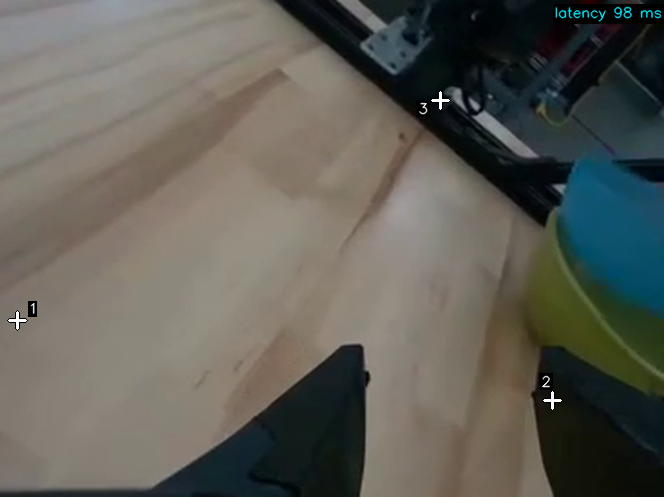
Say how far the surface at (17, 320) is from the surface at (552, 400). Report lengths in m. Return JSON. {"answer_m": 0.251}
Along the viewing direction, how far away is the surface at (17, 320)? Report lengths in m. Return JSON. {"answer_m": 0.272}
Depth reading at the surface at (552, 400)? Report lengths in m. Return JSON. {"answer_m": 0.089}
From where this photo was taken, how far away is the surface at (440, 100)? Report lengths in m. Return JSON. {"answer_m": 0.648}
